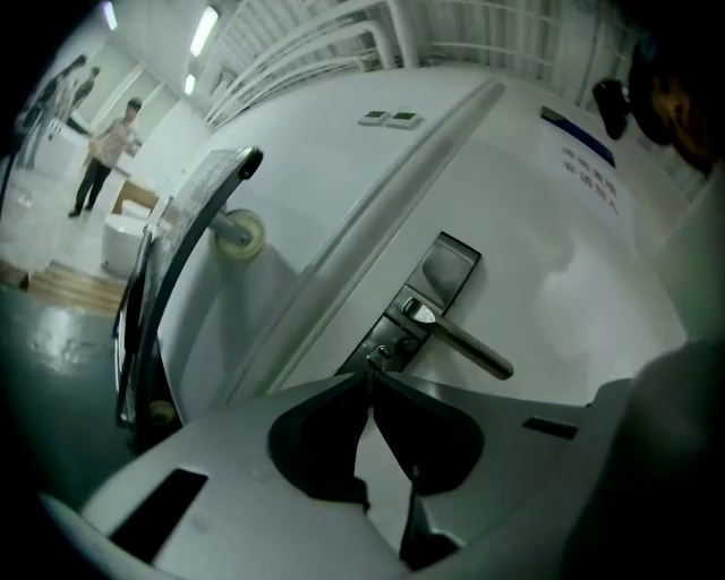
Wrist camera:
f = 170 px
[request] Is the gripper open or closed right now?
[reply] Closed, or very nearly so
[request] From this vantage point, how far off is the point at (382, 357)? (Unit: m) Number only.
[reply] 0.217
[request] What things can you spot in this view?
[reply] I can see a white door with a metal lever handle, light switches, a paper sign, ceiling pipes and lights, some people in the background, and a gripper with black fingertips.
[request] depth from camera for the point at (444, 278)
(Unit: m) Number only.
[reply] 0.219
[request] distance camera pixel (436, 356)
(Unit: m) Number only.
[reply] 0.211
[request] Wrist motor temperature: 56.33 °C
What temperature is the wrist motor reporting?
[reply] 56.33 °C
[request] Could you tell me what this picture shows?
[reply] A fisheye view shows a gripper in front of a white door with a metal handle, while people stand in a bright room off to the left.
